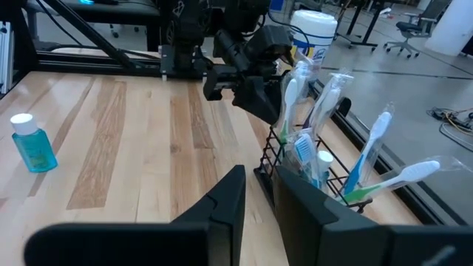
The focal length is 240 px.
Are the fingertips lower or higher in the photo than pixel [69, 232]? Higher.
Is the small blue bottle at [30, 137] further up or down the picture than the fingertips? Up.
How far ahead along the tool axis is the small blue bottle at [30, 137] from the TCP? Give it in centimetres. About 20.0cm.
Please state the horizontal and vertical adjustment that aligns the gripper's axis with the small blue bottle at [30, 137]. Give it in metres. Left 0.287m; down 0.061m.
